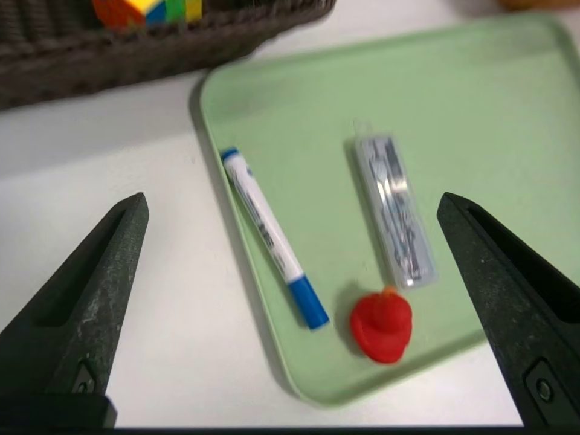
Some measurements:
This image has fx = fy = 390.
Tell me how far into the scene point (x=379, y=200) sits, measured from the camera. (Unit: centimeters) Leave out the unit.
31.6
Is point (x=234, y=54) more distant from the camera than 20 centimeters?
yes
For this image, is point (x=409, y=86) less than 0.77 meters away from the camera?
yes
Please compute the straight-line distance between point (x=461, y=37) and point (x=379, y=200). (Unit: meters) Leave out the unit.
0.201
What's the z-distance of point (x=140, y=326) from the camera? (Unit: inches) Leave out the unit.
10.2
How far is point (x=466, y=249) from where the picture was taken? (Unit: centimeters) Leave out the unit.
10.9
